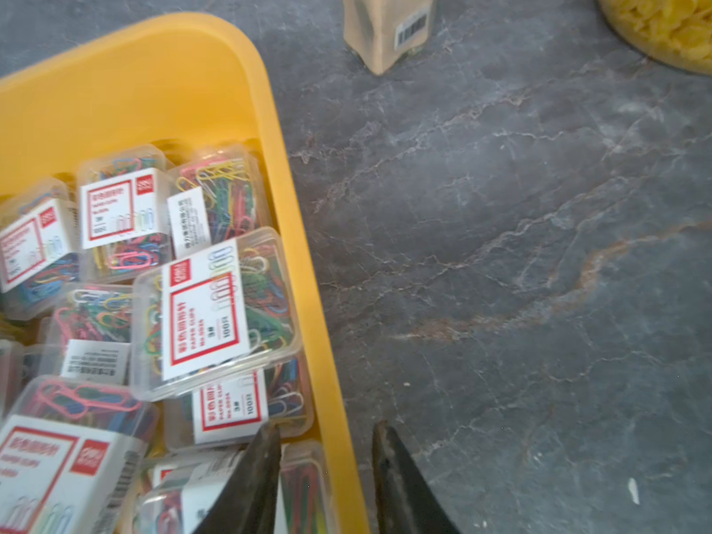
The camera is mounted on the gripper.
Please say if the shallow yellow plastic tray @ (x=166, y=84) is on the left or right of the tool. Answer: left
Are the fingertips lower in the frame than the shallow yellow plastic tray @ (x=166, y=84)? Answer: yes
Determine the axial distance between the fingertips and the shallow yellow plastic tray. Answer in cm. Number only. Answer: 11.0
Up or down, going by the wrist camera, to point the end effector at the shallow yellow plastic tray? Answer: up
